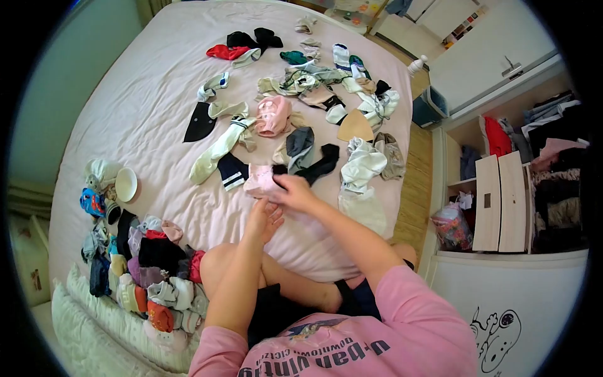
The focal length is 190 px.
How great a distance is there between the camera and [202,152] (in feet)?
1.65

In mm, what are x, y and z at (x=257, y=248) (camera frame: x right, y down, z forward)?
(-90, 113, 383)

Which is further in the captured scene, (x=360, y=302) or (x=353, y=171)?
(x=353, y=171)

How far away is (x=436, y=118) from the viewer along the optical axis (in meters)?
1.06

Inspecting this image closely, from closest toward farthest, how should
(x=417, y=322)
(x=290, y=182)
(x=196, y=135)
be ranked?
(x=417, y=322), (x=290, y=182), (x=196, y=135)

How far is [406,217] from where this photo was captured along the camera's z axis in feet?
3.40

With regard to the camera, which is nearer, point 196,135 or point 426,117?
point 196,135

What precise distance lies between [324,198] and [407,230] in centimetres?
71.0

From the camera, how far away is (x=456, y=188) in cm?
105.5

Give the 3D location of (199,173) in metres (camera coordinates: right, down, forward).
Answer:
(-0.282, -0.059, 0.483)

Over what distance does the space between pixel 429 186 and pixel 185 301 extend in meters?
1.43

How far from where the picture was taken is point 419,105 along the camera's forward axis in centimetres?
108.2

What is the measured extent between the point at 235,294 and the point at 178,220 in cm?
31.7

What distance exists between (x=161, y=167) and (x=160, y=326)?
0.45 m

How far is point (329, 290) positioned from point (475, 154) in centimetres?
161.4

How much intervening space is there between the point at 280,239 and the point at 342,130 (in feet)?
1.30

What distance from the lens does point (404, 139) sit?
0.67 meters

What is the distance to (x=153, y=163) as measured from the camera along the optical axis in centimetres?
46.8

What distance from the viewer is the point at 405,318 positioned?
0.636ft

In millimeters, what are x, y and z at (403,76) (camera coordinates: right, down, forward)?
(498, -573, 704)

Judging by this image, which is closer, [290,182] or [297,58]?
[290,182]

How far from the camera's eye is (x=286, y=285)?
431 mm

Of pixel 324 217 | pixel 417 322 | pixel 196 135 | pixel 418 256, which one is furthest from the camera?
pixel 418 256
